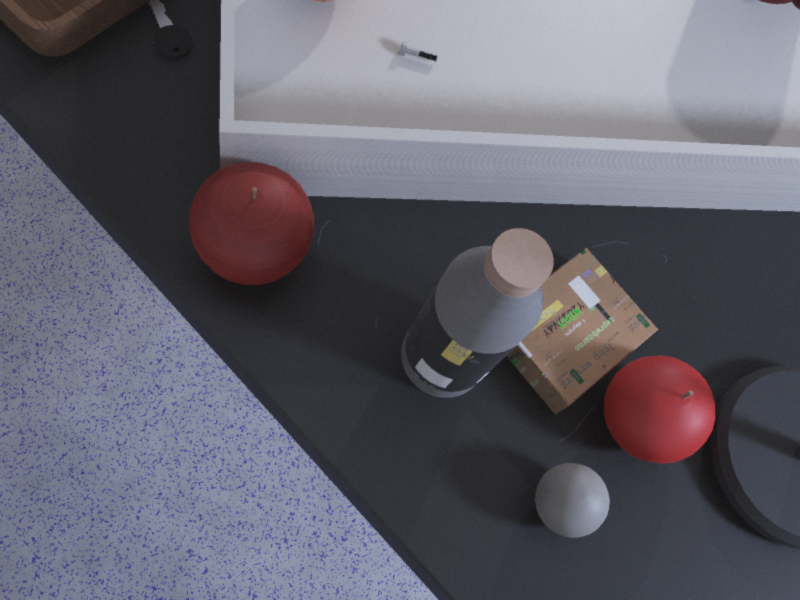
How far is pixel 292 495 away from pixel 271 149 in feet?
3.24

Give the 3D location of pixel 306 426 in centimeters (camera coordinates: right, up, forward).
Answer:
(-5.6, -7.6, 51.2)

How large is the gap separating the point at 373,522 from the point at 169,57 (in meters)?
0.34

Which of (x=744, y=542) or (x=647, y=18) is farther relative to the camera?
(x=647, y=18)

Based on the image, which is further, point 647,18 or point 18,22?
point 647,18

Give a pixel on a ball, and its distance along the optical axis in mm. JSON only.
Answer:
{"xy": [572, 500], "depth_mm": 484}

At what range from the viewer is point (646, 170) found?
1.841ft

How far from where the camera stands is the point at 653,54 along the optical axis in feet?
2.17

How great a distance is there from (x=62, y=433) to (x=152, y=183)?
94.7 cm

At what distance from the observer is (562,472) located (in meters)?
0.49

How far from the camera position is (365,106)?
595 millimetres

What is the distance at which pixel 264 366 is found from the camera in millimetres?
520

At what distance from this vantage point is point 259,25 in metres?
0.60

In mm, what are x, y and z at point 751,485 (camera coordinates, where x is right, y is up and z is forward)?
(219, -115, 533)

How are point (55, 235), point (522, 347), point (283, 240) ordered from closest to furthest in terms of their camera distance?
point (283, 240)
point (522, 347)
point (55, 235)

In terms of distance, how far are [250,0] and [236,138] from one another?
16.6 centimetres

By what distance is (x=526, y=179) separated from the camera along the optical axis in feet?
1.85

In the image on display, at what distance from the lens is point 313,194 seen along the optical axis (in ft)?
1.85

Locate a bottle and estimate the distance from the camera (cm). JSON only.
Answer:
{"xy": [477, 313], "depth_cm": 42.2}
